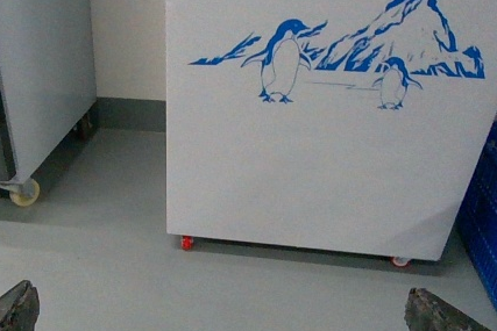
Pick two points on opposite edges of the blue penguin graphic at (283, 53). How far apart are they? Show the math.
Physical size ≈ 12.4 cm
Edges: (259, 96), (302, 22)
Size in the image = √((302 - 259)² + (96 - 22)²) = 86 px
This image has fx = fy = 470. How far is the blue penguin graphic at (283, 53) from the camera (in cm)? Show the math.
Depth = focal length × physical size / size in the image = 470 × 12.4 / 86 = 67.8 cm
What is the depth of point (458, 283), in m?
0.864
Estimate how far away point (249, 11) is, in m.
0.668
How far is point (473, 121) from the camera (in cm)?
69.6
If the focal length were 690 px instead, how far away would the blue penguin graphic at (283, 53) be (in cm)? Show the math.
Depth = focal length × physical size / size in the image = 690 × 12.4 / 86 = 99.5 cm
